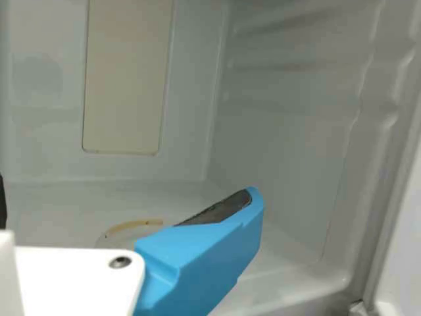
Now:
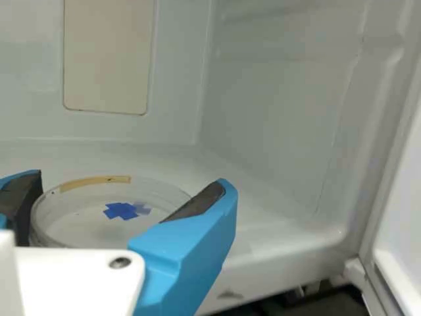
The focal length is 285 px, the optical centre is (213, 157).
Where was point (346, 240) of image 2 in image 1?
[351, 287]
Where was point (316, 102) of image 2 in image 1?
[319, 153]
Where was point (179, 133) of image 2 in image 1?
[188, 170]
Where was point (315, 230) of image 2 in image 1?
[321, 277]
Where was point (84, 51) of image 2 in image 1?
[103, 97]
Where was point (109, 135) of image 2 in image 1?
[122, 173]
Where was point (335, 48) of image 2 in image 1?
[335, 106]
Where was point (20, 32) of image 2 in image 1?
[45, 82]
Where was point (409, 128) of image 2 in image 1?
[404, 188]
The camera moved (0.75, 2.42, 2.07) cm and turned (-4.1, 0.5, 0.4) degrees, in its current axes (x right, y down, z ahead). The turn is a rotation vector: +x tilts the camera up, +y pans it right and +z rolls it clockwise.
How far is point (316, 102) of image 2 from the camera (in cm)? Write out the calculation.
Match in image 1: (319, 153)
Lens distortion: small
Without the rotation = (319, 153) rotated by (4.1, -0.5, -0.4) degrees = (316, 132)
Parallax in y = 132 - 102 = 30 px
Pixels from centre = 132 - 157 = -25 px
Depth = (focal length * move down - pixels from centre * move ahead) / parallax = (285 * 2.42 - (-25) * 2.07) / 30 = (689.7 - (-51.75)) / 30 = 741.45 / 30 = 24.7 cm
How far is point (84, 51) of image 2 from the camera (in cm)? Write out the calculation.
Match in image 1: (103, 97)
Lens distortion: small
Without the rotation = (103, 97) rotated by (4.1, -0.5, -0.4) degrees = (98, 76)
Parallax in y = 76 - 51 = 25 px
Pixels from centre = 76 - 157 = -81 px
Depth = (focal length * move down - pixels from centre * move ahead) / parallax = (285 * 2.42 - (-81) * 2.07) / 25 = (689.7 - (-167.67)) / 25 = 857.37 / 25 = 34.3 cm
